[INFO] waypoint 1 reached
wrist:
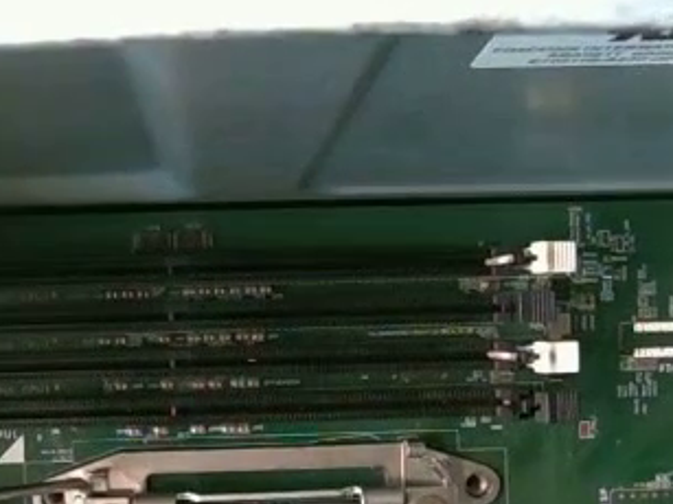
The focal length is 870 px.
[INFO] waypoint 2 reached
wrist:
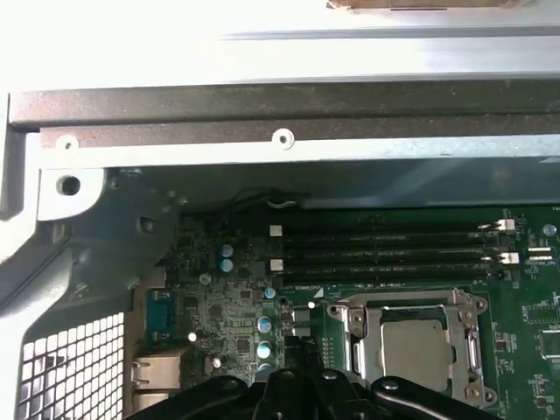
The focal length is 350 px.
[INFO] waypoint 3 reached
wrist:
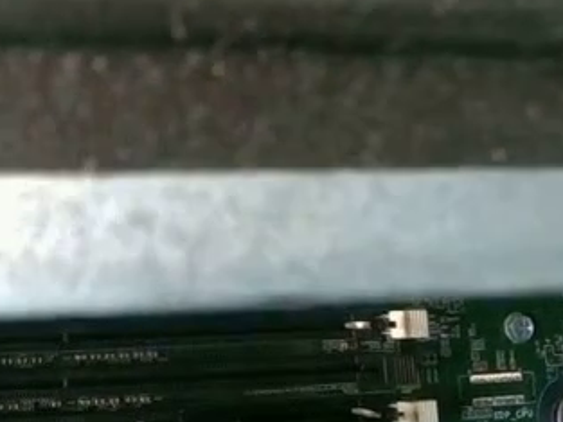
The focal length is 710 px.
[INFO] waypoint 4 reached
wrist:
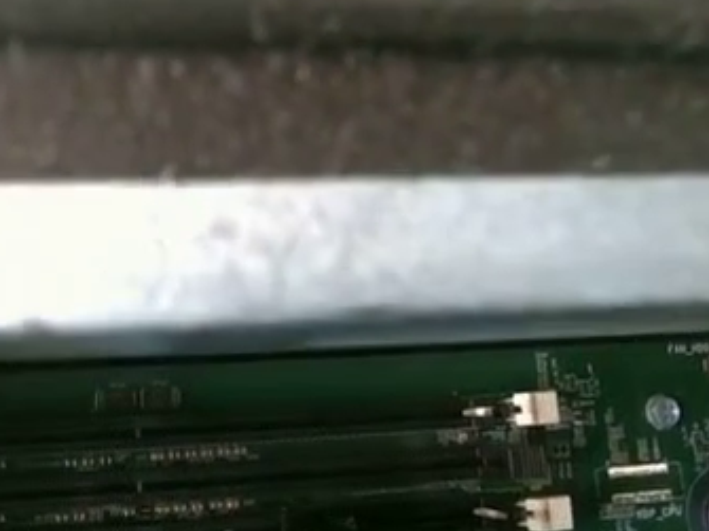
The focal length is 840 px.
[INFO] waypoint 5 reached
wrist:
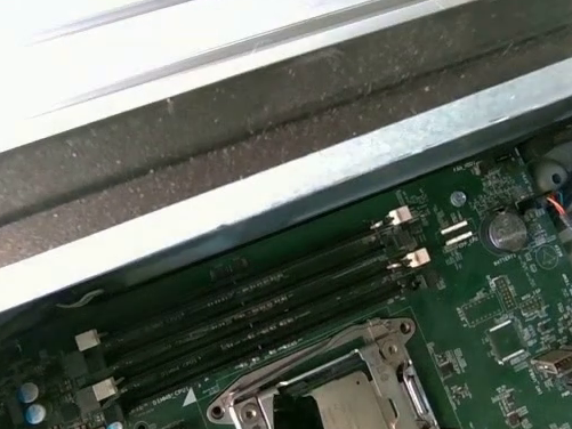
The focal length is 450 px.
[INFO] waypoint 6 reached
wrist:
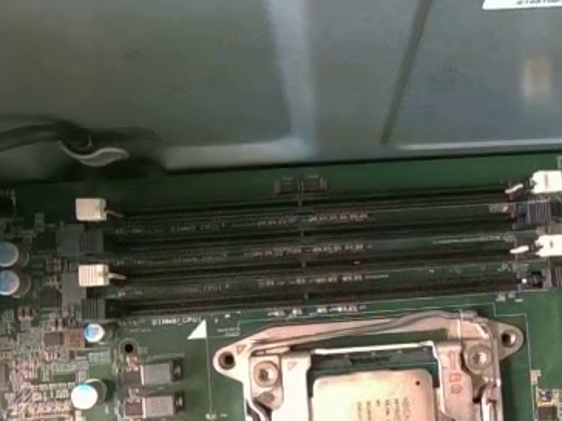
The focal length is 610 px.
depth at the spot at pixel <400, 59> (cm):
13.4
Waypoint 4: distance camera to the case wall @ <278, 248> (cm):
3.0
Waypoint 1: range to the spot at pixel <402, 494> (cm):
18.6
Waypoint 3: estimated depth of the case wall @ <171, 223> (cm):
2.6
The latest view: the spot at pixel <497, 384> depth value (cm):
18.7
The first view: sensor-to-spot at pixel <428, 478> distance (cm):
19.1
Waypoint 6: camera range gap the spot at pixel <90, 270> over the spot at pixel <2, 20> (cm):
7.0
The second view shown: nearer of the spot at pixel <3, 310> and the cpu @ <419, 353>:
spot at pixel <3, 310>
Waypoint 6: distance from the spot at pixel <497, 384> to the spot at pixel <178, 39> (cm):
14.0
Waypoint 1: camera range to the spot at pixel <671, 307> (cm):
20.5
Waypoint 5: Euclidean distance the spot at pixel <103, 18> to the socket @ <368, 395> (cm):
23.1
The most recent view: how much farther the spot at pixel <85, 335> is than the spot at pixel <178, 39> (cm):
6.9
